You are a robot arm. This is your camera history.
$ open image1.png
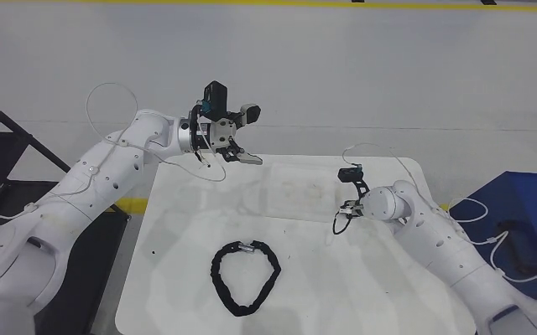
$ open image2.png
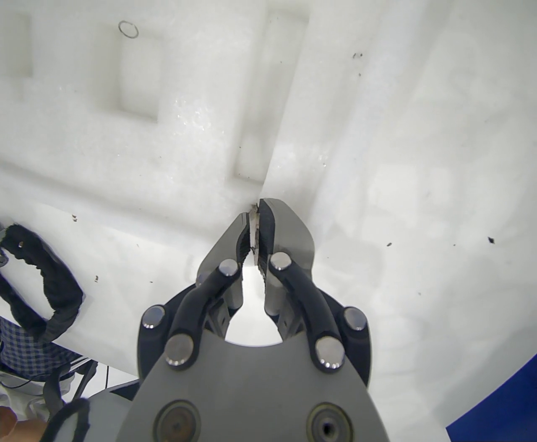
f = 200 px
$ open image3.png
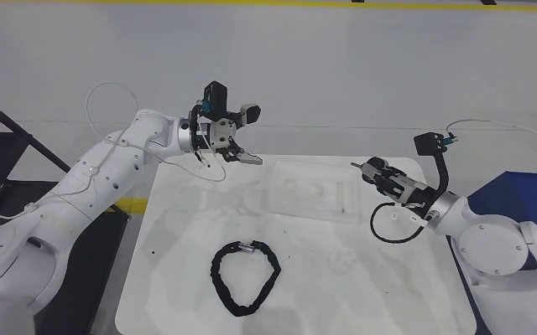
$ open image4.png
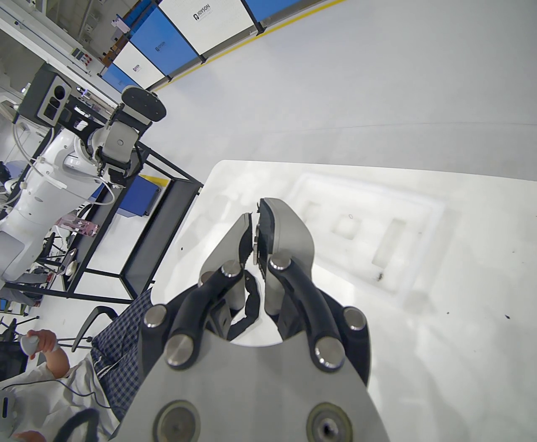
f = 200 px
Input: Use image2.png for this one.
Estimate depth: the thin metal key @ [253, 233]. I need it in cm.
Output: The thin metal key @ [253, 233] lies at roughly 11.6 cm from the camera.
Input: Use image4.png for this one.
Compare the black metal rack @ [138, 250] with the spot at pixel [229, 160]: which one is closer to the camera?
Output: Comparing the black metal rack @ [138, 250] with the spot at pixel [229, 160], the nearer to the camera is the spot at pixel [229, 160].
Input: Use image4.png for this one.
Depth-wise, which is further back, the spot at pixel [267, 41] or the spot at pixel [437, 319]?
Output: Ranking the spot at pixel [267, 41] and the spot at pixel [437, 319] by depth, the farther comes out as the spot at pixel [267, 41].
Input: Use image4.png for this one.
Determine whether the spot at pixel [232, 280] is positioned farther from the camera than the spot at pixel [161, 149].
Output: no
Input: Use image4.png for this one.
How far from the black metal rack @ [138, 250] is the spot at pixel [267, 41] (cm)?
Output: As the crow flies, the spot at pixel [267, 41] to the black metal rack @ [138, 250] is 275.0 cm.
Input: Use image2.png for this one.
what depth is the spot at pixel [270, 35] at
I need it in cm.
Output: The spot at pixel [270, 35] appears at a camera distance of 10.6 cm.
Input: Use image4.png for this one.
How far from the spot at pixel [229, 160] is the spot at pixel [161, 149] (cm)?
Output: Straight-line distance, the spot at pixel [161, 149] to the spot at pixel [229, 160]: 234.5 cm.
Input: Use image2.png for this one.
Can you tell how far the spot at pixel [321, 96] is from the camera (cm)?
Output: The spot at pixel [321, 96] appears at a camera distance of 11.3 cm.
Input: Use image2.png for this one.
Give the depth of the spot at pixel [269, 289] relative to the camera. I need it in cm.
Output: Seen from the camera, the spot at pixel [269, 289] lies at a depth of 8.6 cm.
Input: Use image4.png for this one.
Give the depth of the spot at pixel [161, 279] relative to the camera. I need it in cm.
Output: The spot at pixel [161, 279] has a depth from the camera of 72.9 cm.
